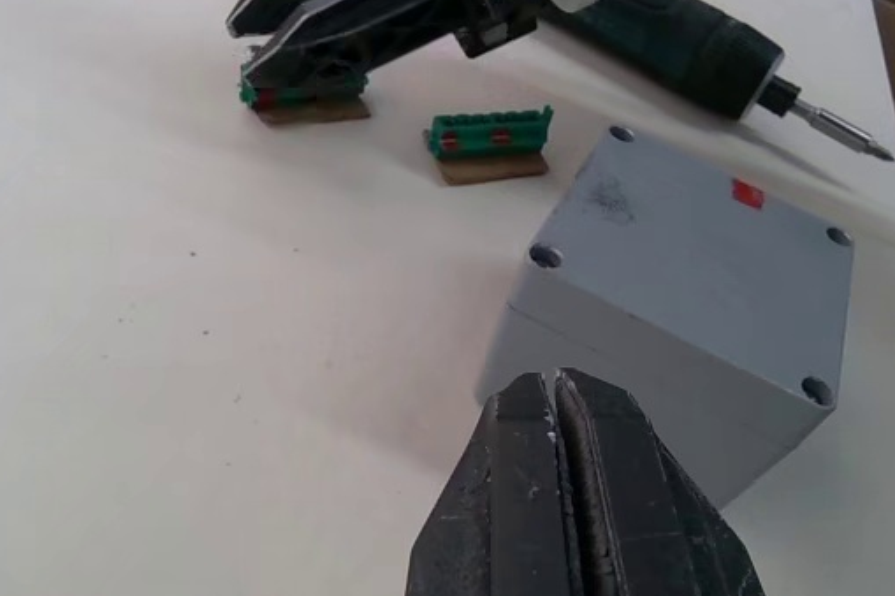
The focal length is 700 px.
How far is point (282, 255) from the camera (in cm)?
21.4
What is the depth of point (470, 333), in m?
0.215
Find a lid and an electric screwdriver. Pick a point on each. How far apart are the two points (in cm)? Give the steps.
Lid: at (697, 255), depth ≈ 17.4 cm
Electric screwdriver: at (679, 34), depth ≈ 31.3 cm
Offset across the image ≈ 12.2 cm
Depth offset = 31.3 - 17.4 = 13.9 cm
Total distance = √(offset across the image² + depth offset²) = √(12.2² + 13.9²) = 18.5 cm
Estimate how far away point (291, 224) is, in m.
0.222
